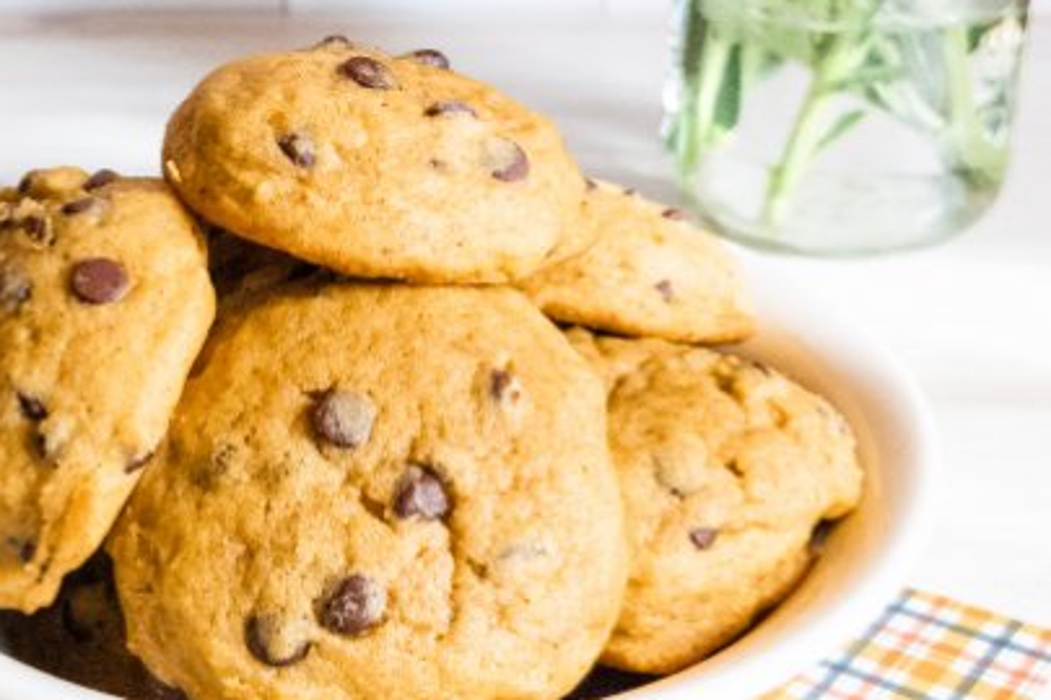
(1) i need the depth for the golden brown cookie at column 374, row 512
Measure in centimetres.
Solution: 39.8 cm
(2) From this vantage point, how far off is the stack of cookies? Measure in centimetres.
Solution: 40.1 cm
